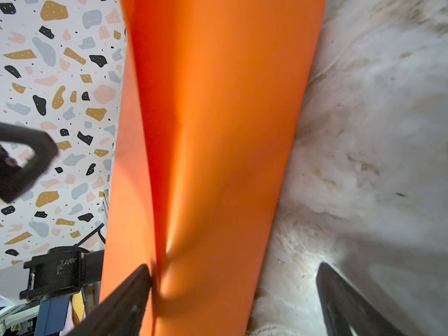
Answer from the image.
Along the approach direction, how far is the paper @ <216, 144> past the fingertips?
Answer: 0.8 inches or so.
